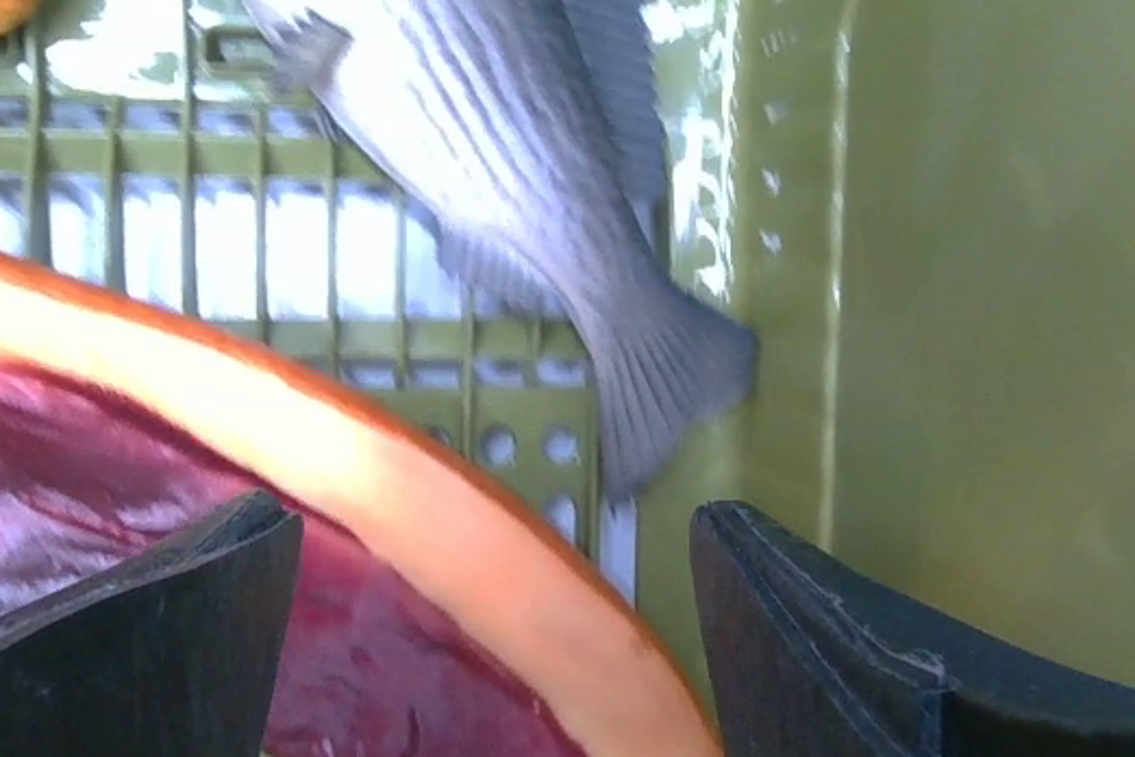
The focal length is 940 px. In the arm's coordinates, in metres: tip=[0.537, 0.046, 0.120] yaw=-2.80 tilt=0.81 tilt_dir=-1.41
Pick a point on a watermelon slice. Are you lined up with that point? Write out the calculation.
Watermelon slice: pixel (462, 510)
Going straight down, the gripper lands at: (453, 468)
Gap right in the picture: about 0.001 m
Gap up in the picture: about -0.009 m
Picture right, in the arm's axes = (cos(yaw), sin(yaw)) = (cos(-2.80), sin(-2.80)) = (-0.942, -0.335)
Picture up, in the arm's axes = (-sin(yaw), cos(yaw)) = (0.335, -0.942)
Move = gap right * picture right + gap up * picture up = 0.001 * (-0.942, -0.335) + (-0.009) * (0.335, -0.942) = (-0.004, 0.008) m
Target = tip + move = (0.537, 0.046) + (-0.004, 0.008) = (0.533, 0.054) m
Length of the move = sqrt((-0.004)^2 + 0.008^2) = 0.009 m
Lined up (within 0.02 m)? 0.009 < 0.02, so yes
